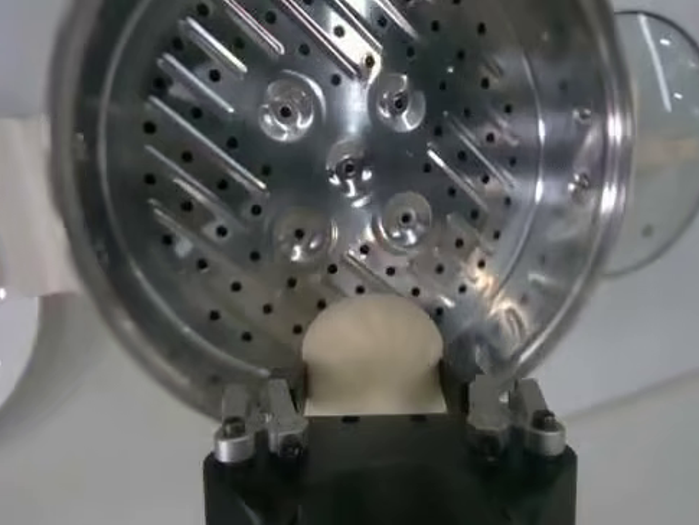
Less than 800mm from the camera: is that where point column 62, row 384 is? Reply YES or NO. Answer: YES.
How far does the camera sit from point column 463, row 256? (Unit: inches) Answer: 13.0in.
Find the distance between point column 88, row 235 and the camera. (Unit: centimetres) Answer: 21.0cm.
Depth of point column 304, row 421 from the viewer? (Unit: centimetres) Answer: 15.8cm.
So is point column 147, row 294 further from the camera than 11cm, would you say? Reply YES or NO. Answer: YES.
